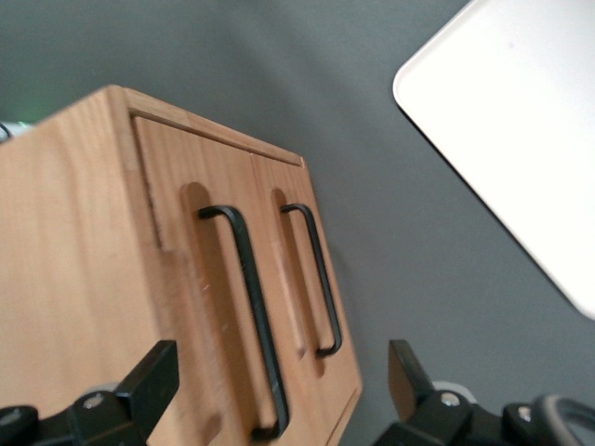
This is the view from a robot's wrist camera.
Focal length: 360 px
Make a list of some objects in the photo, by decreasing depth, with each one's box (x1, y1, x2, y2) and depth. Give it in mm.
white rectangular panel: [393, 0, 595, 319], 418 mm
wooden cabinet: [0, 86, 361, 446], 199 mm

